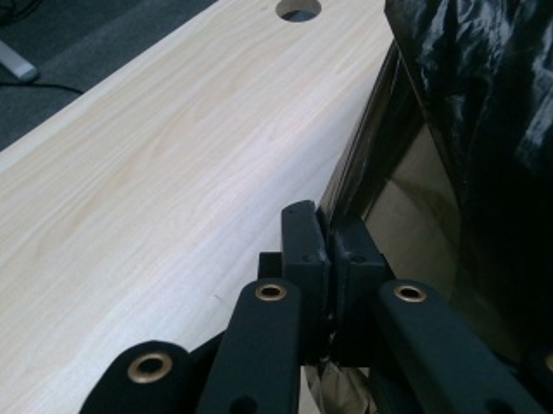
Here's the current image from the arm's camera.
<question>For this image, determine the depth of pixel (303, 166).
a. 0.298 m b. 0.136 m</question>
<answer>a</answer>
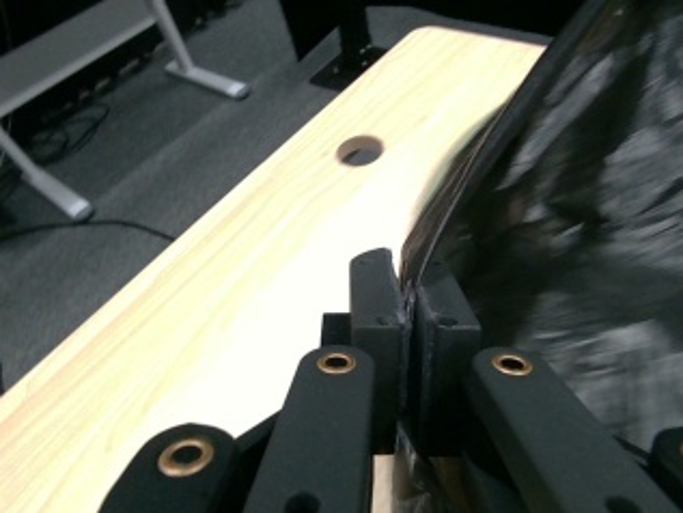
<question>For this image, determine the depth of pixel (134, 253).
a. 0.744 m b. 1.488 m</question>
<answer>b</answer>
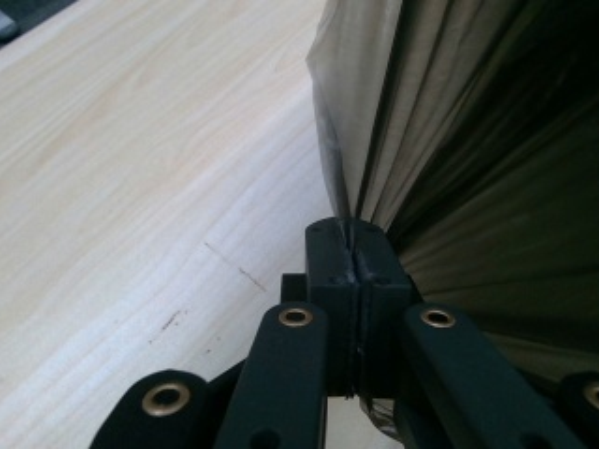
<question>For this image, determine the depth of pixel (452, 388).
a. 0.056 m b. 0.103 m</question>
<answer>a</answer>
